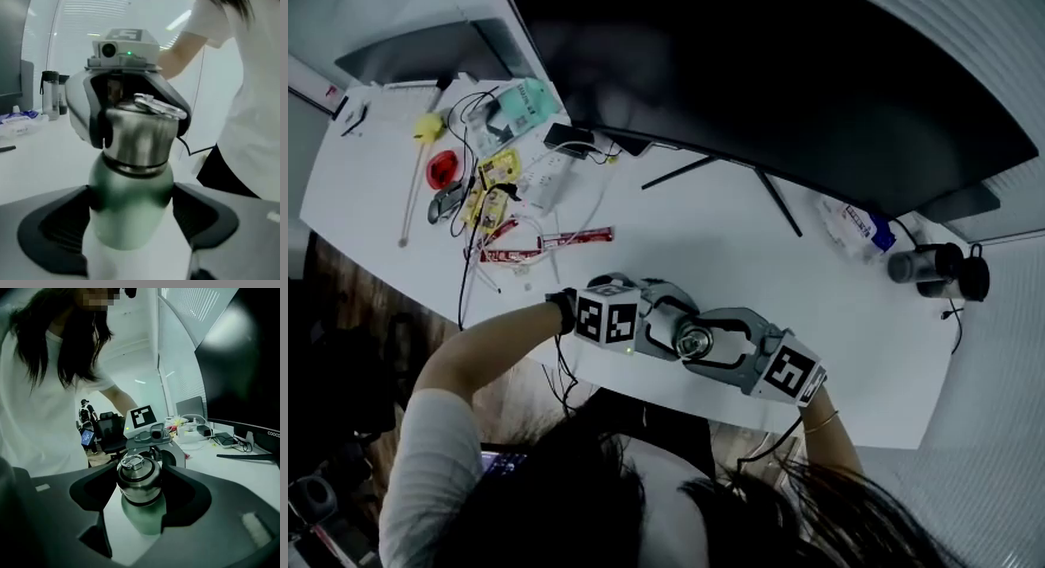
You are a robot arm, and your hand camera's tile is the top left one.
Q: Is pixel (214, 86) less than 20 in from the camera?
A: No
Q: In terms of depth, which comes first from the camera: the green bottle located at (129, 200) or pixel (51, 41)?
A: The green bottle located at (129, 200) is closer.
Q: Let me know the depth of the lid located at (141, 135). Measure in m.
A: About 0.076 m from the camera.
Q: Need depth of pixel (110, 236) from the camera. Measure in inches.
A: Approximately 4.1 in.
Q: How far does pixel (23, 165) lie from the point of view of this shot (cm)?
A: Approximately 16.7 cm.
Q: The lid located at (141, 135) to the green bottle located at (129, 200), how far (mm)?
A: approx 50 mm
